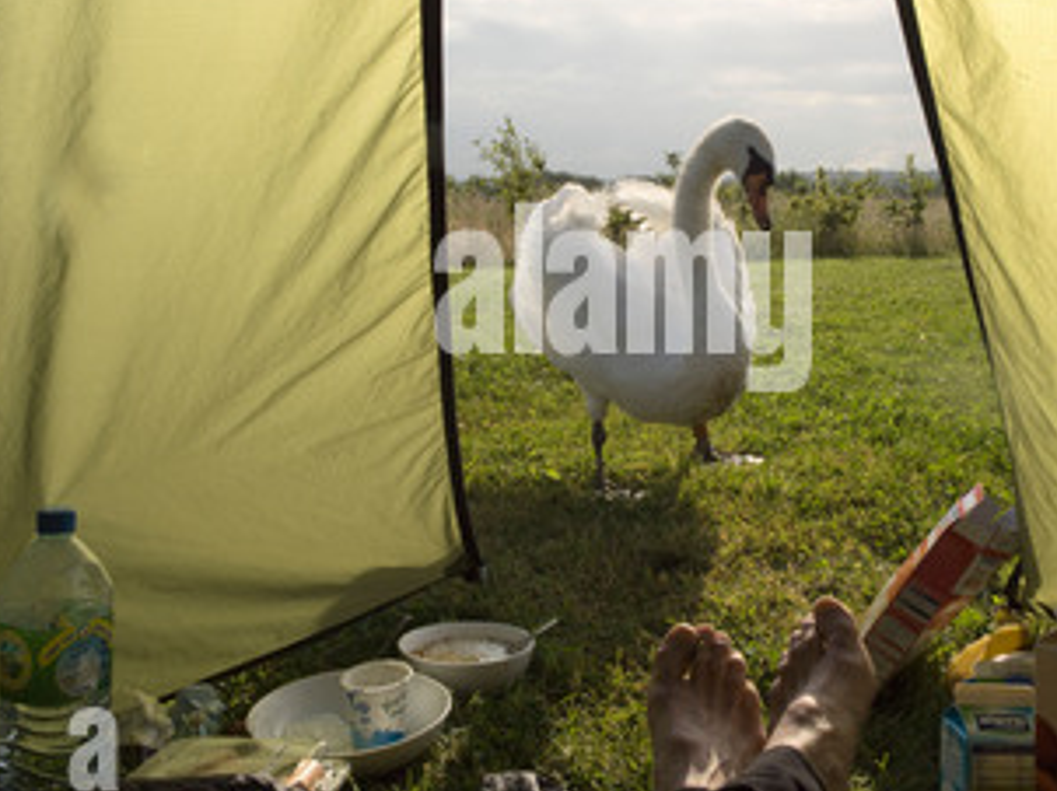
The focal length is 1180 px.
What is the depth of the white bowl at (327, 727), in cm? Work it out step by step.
Opposite edges: (246, 718), (446, 722)
Actual span ≈ 37.6 cm
Span in the image = √((446 − 246)² + (722 − 718)²) = 200 px
Depth = focal length × actual span / span in the image = 1180 × 37.6 / 200 = 221.8 cm
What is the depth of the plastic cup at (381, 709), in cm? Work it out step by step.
Opposite edges: (377, 659), (377, 747)
Actual span ≈ 15.5 cm
Span in the image = 747 − 659 = 88 px
Depth = focal length × actual span / span in the image = 1180 × 15.5 / 88 = 207.8 cm
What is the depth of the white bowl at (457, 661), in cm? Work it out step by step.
Opposite edges: (397, 649), (535, 649)
Actual span ≈ 28.6 cm
Span in the image = 535 − 397 = 138 px
Depth = focal length × actual span / span in the image = 1180 × 28.6 / 138 = 244.6 cm
